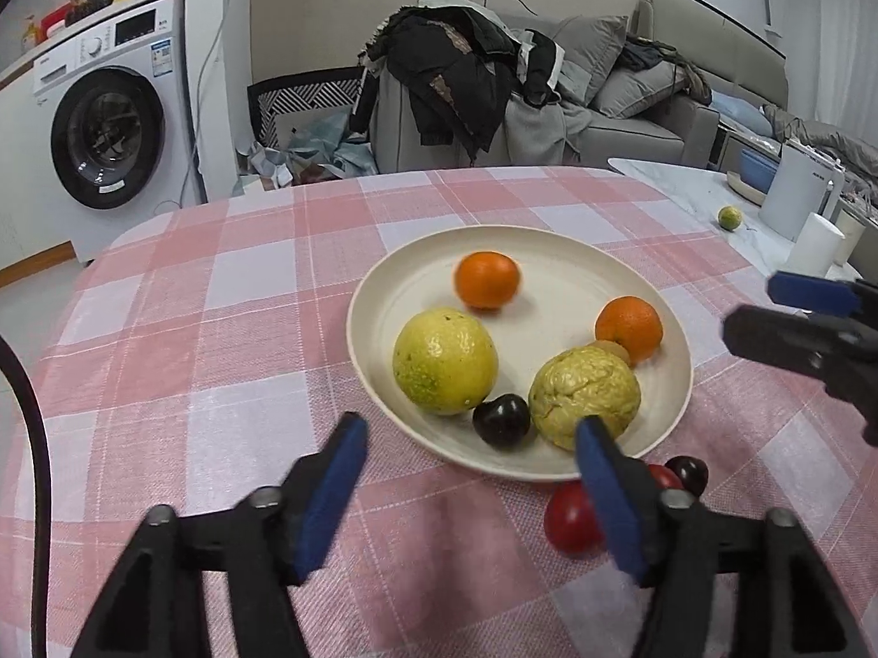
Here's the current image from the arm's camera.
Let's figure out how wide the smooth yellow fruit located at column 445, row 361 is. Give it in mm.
Close to 45 mm.
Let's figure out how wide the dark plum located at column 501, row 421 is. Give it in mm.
Close to 25 mm.
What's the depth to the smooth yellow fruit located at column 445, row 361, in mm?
Its depth is about 160 mm.
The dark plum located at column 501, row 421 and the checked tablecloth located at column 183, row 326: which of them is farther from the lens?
Probably the checked tablecloth.
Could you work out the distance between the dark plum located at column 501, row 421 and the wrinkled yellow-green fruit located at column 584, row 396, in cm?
3.8 cm or so.
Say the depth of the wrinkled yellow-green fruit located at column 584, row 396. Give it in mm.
Estimated at 149 mm.
